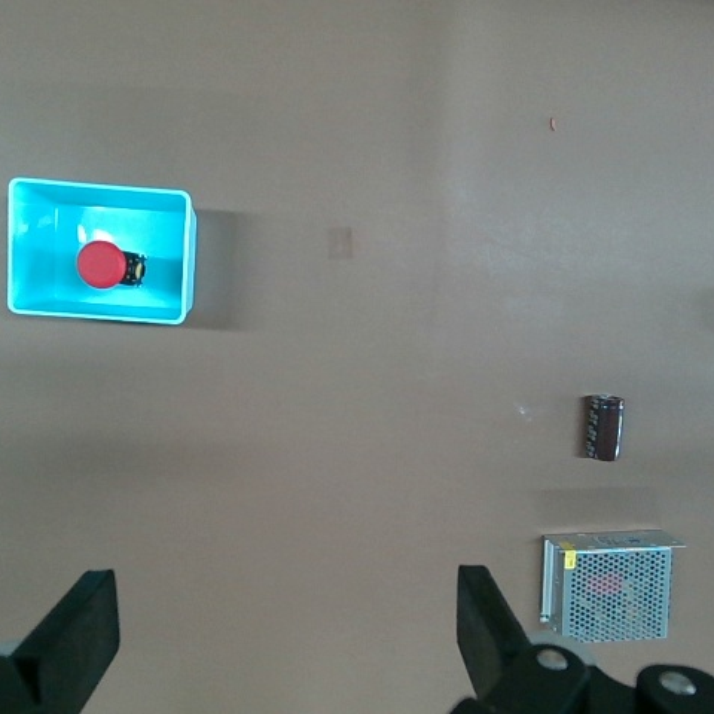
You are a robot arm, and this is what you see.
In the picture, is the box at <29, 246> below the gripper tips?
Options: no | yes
no
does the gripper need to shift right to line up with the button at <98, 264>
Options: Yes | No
No
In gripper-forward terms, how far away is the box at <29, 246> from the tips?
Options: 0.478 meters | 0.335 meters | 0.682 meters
0.335 meters
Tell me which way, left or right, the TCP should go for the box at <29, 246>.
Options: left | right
left
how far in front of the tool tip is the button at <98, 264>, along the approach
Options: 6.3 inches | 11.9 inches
11.9 inches
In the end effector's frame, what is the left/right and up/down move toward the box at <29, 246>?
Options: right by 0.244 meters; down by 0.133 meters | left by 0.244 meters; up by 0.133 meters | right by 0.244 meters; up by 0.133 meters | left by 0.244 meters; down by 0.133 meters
left by 0.244 meters; up by 0.133 meters
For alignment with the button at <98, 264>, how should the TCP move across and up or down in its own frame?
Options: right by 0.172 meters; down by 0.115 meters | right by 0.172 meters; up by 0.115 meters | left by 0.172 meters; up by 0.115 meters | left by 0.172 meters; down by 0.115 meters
left by 0.172 meters; up by 0.115 meters
